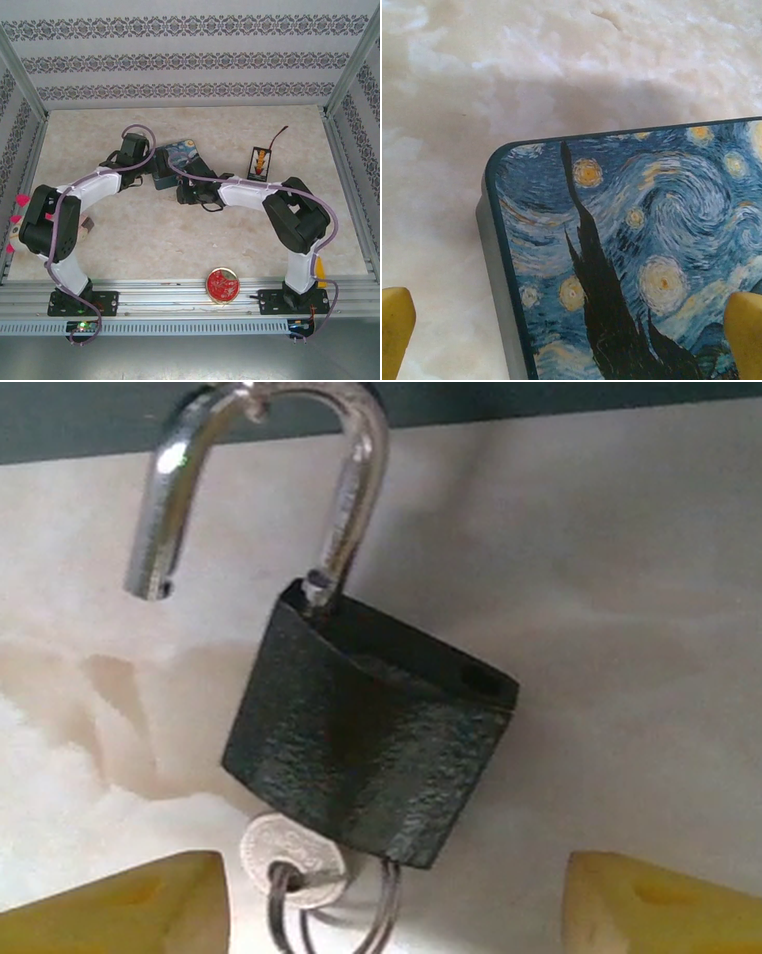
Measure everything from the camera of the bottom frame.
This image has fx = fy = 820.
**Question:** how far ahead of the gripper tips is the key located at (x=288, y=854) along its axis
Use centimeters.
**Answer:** 2.2 centimeters

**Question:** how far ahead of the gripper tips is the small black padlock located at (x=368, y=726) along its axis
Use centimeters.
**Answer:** 1.1 centimeters

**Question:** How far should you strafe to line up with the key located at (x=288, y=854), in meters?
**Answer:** Left 0.016 meters

